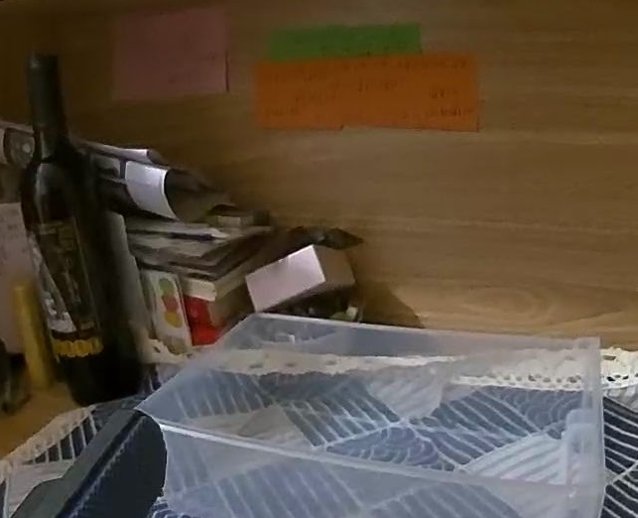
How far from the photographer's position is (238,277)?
52.2 centimetres

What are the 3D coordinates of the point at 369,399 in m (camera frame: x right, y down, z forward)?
(0.037, 0.108, 0.462)

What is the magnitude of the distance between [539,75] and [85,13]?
431 mm

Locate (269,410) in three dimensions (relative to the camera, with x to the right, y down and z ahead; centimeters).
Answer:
(-4.0, 11.6, 46.4)

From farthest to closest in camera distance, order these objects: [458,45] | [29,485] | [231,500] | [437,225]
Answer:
[437,225], [458,45], [29,485], [231,500]

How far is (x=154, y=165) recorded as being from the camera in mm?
476

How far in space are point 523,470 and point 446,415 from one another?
83 millimetres

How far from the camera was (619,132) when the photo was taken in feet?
1.410

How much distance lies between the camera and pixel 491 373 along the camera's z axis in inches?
17.83

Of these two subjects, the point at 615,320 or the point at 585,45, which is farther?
the point at 615,320

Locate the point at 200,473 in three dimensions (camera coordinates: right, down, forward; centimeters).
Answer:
(-6.9, 11.8, 32.4)

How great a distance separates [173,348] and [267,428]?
0.434 feet

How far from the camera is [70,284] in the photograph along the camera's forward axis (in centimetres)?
46.0

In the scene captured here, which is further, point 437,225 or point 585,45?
point 437,225

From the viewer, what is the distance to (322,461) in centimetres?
28.4

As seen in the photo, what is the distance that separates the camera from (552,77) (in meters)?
0.440

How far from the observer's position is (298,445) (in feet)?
1.355

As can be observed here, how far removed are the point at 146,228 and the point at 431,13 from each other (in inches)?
11.61

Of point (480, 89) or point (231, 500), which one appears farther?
point (480, 89)

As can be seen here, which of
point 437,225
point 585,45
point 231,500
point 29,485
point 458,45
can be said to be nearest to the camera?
point 231,500

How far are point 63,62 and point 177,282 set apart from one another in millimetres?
323

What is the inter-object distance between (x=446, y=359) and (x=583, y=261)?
0.146m

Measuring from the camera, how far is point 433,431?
0.415 metres
